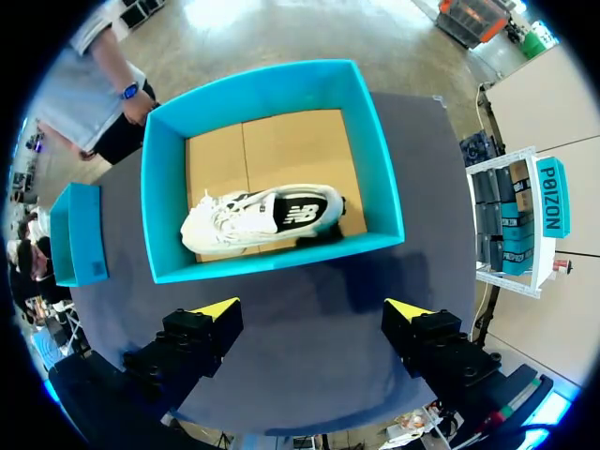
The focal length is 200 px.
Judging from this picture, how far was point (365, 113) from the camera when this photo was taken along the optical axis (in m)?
0.25

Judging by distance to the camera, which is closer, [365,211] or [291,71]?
[291,71]

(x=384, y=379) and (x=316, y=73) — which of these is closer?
(x=316, y=73)

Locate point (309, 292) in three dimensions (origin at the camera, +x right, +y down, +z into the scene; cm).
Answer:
(-0.7, 12.1, 37.4)

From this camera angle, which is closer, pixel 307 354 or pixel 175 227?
pixel 175 227

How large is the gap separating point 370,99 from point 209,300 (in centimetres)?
47.8

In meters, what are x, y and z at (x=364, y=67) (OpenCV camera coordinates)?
(0.410, -1.317, 1.143)

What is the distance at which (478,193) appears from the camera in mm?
1023

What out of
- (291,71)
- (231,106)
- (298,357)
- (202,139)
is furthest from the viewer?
(298,357)

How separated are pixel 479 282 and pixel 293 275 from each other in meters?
1.79

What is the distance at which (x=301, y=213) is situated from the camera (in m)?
0.32

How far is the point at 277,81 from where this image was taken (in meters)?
0.26

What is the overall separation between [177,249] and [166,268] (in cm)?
5.2

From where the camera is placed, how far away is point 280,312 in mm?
373

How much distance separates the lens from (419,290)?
0.39m

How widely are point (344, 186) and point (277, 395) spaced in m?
0.54

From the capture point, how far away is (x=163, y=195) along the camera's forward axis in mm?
273

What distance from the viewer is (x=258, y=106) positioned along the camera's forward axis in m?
0.31

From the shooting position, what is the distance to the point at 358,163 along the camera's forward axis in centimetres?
34.1

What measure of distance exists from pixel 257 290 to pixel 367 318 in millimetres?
236

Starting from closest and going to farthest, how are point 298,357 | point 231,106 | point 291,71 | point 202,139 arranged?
point 291,71, point 231,106, point 202,139, point 298,357

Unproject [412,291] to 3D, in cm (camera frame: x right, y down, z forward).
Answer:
(21.9, 13.4, 38.4)

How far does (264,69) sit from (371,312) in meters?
0.49
